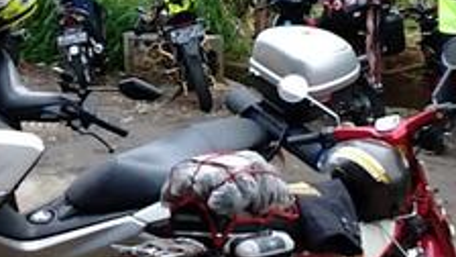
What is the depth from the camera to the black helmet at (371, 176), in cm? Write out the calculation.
Edges: (323, 167), (408, 167)
Real size across the view: about 28.1 cm
Size in the image = 408 - 323 = 85 px
Focal length: about 1040 px
Distance from the camera = focal length * real size / size in the image = 1040 * 28.1 / 85 = 343.8 cm
